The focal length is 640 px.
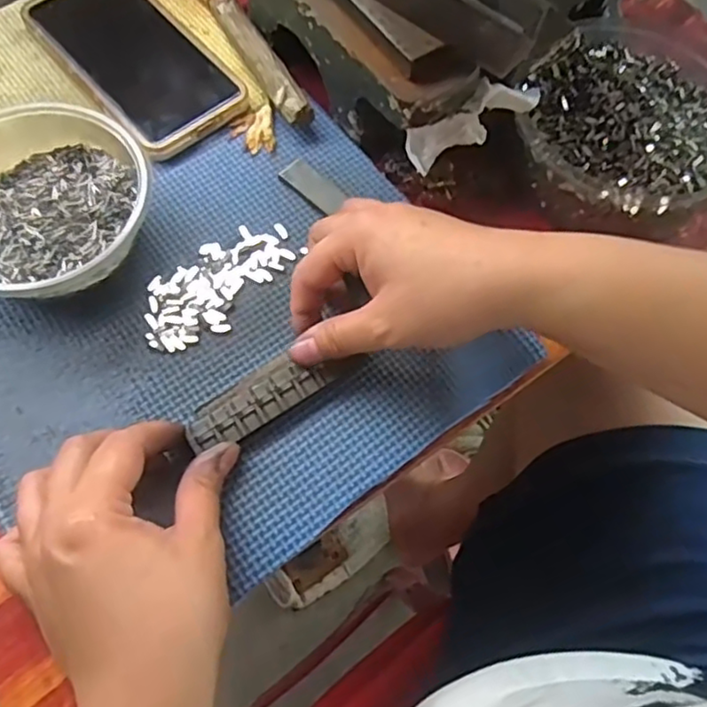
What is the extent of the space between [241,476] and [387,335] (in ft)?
0.329

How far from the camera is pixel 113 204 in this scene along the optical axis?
34.1 cm

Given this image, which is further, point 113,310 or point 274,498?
point 113,310

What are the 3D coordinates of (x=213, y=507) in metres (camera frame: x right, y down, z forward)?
(-0.062, 0.068, 0.283)

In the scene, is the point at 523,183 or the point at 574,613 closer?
the point at 523,183

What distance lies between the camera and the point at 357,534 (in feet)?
3.474

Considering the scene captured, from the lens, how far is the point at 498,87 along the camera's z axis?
353mm

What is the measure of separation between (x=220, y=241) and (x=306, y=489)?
14.8 centimetres

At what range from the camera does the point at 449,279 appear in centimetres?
26.9

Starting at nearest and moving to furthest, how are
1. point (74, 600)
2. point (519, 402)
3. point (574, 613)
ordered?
point (74, 600) < point (574, 613) < point (519, 402)

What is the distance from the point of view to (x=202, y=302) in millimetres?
345

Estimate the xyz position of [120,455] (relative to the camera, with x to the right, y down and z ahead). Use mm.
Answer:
(-97, 42, 266)

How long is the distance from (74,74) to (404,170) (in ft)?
0.714

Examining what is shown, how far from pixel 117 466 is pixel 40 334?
117mm

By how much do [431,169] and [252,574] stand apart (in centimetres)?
24.2

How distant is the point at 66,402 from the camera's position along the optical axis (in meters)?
0.324

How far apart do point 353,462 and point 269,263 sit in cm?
12.2

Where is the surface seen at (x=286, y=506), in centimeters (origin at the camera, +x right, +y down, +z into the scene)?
(-3.2, 7.4, 31.2)

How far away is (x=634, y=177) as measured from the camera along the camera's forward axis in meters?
0.370

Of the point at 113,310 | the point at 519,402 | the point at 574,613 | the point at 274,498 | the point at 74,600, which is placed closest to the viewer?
the point at 74,600

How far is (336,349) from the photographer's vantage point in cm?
31.1

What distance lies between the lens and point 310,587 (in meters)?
1.017

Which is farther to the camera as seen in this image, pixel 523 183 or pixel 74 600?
pixel 523 183
